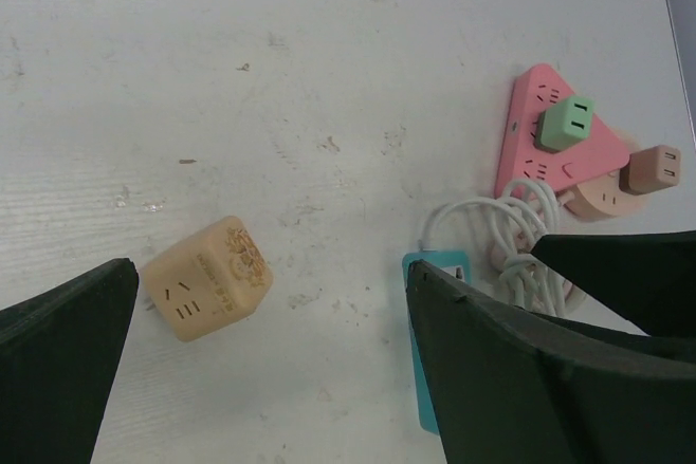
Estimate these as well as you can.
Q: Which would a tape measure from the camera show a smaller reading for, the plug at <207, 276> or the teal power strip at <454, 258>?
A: the plug
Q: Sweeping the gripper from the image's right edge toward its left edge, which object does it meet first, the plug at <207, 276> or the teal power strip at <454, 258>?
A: the teal power strip
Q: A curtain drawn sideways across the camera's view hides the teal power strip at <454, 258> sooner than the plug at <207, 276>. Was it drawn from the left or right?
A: right
